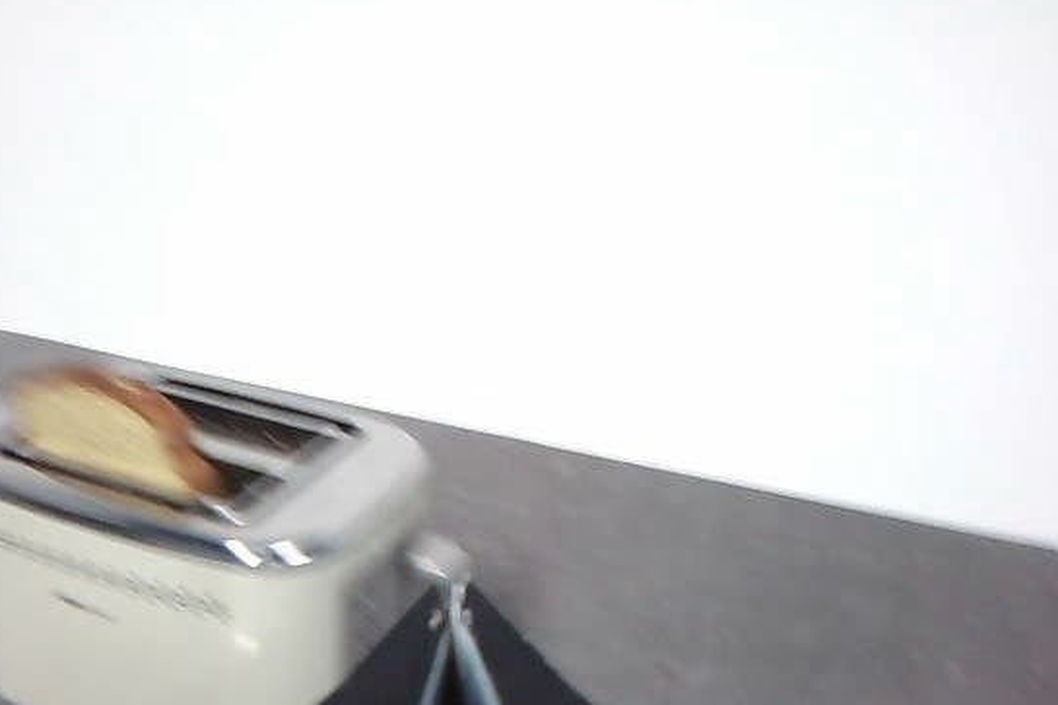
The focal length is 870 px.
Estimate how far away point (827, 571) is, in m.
0.680
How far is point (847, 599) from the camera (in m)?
0.651
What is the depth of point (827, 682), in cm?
57.5
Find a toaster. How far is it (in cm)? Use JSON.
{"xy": [167, 630], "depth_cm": 41.5}
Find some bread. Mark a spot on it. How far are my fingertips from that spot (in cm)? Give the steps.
Where the fingertips would meet: pixel (459, 648), depth ≈ 12.3 cm
Bread: pixel (98, 422), depth ≈ 41.9 cm
Ahead = object depth − fingertip depth = 41.9 − 12.3 = 29.6 cm
Right of the fingertips ≈ -17.0 cm
Down from the fingertips ≈ -3.7 cm
Total distance = √(ahead² + right² + down²) = √(29.6² + (-17.0)² + (-3.7)²) = 34.3 cm
